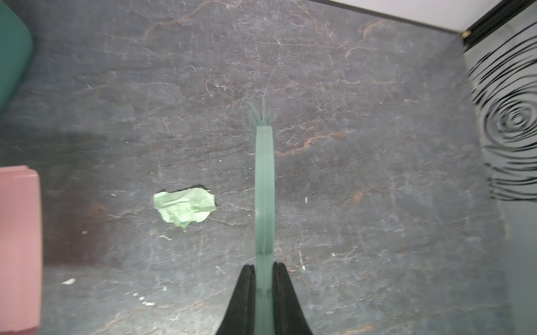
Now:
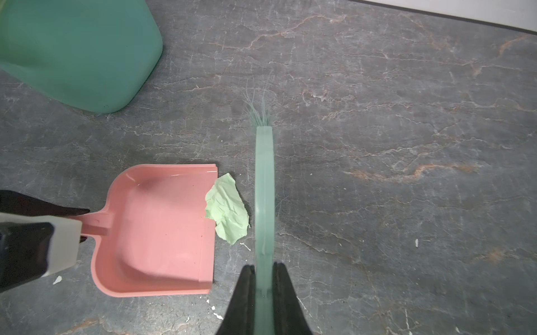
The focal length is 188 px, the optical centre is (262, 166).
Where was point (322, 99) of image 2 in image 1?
[225, 88]
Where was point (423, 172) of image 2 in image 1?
[310, 144]
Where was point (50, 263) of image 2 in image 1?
moved
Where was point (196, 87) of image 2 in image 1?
[88, 87]
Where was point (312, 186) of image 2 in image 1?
[222, 171]
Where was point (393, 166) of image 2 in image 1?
[287, 142]
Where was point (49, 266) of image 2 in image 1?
moved
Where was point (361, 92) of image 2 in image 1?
[259, 78]
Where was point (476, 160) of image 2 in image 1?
[346, 127]
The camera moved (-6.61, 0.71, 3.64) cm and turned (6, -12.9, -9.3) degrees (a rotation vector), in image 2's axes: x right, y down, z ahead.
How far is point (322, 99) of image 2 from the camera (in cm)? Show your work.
Same point in image 1: (225, 88)
Lens distortion: small
With the camera's turn undone = (225, 88) rotated by (-6, 12.9, 9.3) degrees = (279, 110)
Parallax in x = 279 - 322 = -43 px
Pixels from centre = 279 - 262 = 17 px
Depth = (focal length · move right - pixels from centre · move ahead) / parallax = (188 · (-6.61) - 17 · 3.64) / (-43) = (-1242.68 - 61.88) / (-43) = -1304.56 / (-43) = 30.3 cm
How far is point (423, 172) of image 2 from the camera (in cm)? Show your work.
Same point in image 1: (310, 144)
Lens distortion: small
With the camera's turn undone = (310, 144) rotated by (-6, 12.9, 9.3) degrees = (360, 175)
Parallax in x = 360 - 423 = -63 px
Pixels from centre = 360 - 262 = 98 px
Depth = (focal length · move right - pixels from centre · move ahead) / parallax = (188 · (-6.61) - 98 · 3.64) / (-63) = (-1242.68 - 356.72) / (-63) = -1599.4 / (-63) = 25.4 cm
